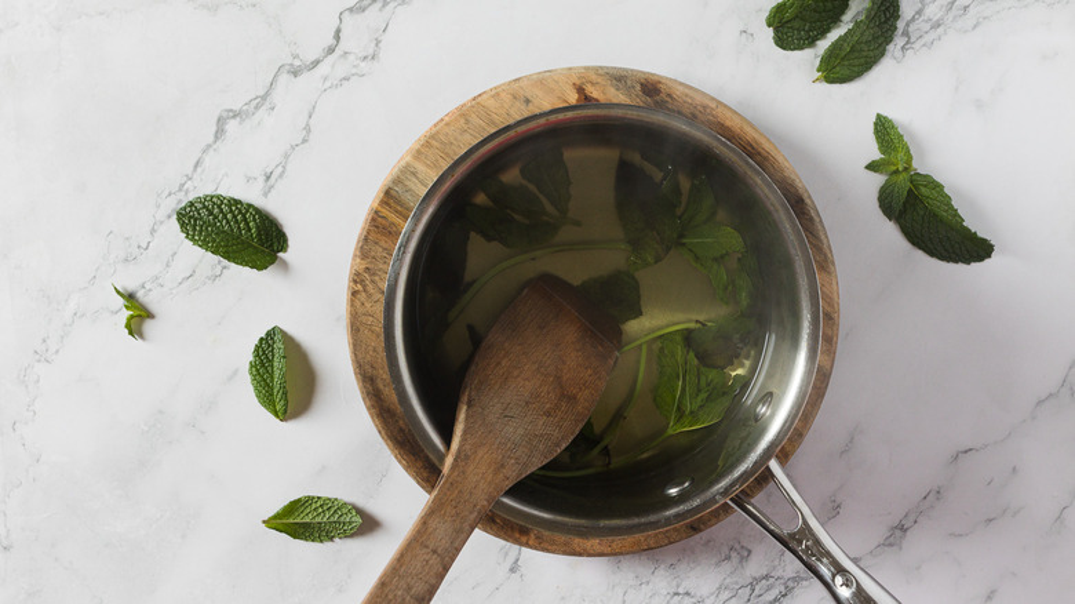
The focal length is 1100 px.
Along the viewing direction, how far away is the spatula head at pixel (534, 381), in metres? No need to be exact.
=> About 0.44 metres
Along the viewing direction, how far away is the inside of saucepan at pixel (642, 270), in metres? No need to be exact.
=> About 0.45 metres
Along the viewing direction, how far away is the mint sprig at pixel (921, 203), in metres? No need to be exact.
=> About 0.52 metres
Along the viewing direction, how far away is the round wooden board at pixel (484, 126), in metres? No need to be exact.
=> About 0.47 metres
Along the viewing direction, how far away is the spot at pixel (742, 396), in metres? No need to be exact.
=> About 0.45 metres
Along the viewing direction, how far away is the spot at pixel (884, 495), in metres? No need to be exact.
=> About 0.54 metres
